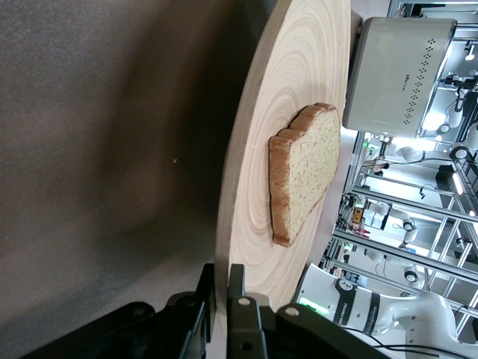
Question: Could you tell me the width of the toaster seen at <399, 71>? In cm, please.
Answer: Looks like 17.2 centimeters.

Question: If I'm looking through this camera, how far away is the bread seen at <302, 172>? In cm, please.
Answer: That's 27.1 centimeters.

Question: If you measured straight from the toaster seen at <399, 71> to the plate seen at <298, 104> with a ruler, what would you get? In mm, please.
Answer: Looks like 458 millimeters.

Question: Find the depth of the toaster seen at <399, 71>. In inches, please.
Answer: That's 23.7 inches.

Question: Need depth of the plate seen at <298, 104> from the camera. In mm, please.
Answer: Close to 276 millimeters.

